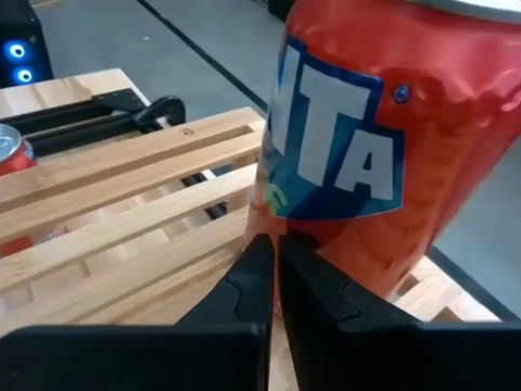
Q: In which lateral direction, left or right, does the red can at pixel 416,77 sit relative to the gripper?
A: right
